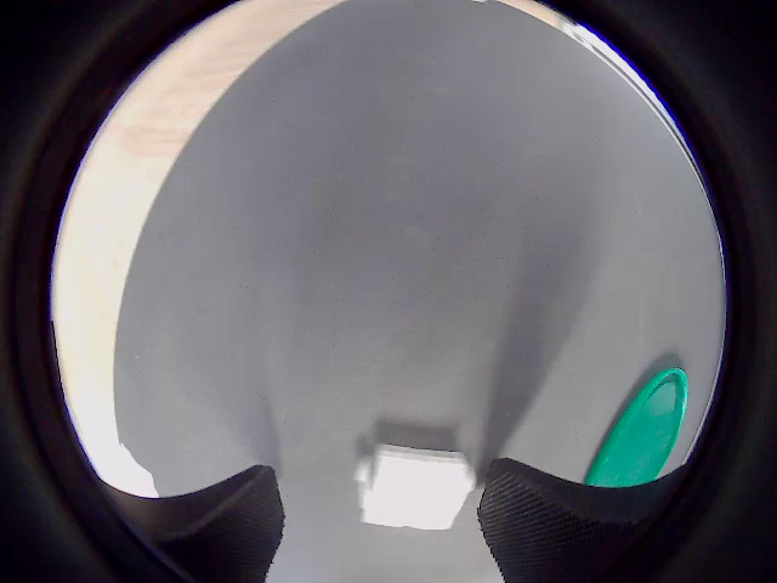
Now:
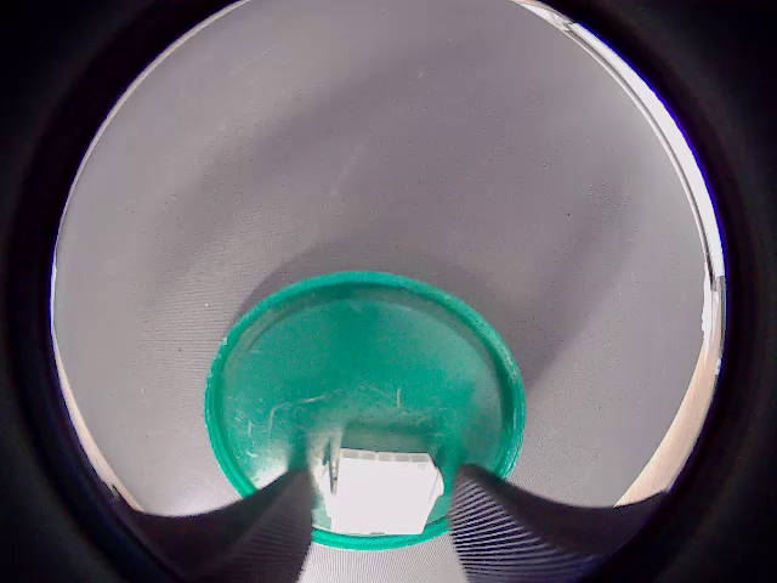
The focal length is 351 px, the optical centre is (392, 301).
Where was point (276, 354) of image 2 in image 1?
[620, 443]
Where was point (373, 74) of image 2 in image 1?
[625, 225]
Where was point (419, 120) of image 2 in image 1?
[653, 265]
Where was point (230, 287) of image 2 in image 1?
[596, 428]
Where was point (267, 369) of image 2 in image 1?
[615, 454]
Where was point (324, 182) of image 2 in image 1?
[634, 335]
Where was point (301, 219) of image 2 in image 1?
[629, 365]
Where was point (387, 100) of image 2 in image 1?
[640, 252]
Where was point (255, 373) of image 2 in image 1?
[609, 461]
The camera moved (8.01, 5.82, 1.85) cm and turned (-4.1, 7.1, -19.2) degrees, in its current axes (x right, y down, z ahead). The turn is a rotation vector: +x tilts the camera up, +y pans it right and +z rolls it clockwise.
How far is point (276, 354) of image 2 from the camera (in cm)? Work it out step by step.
Same point in image 1: (620, 443)
Lens distortion: too large to triangulate
Estimated depth ~ 7.5 cm
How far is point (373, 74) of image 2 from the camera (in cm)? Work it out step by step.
Same point in image 1: (625, 225)
Lens distortion: too large to triangulate
Estimated depth ~ 7.4 cm
